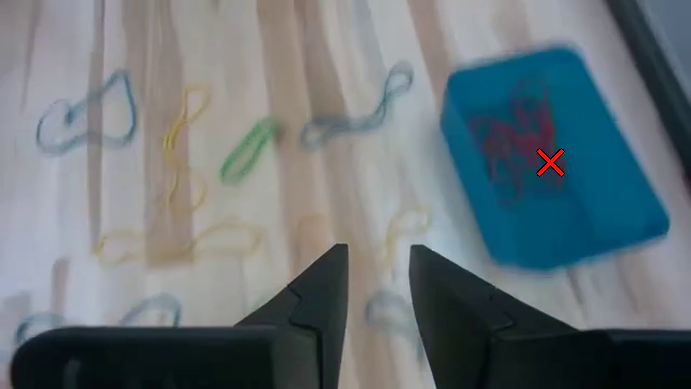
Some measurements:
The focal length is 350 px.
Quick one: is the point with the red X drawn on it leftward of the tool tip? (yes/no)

No

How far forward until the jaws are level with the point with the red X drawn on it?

Around 24.2 centimetres

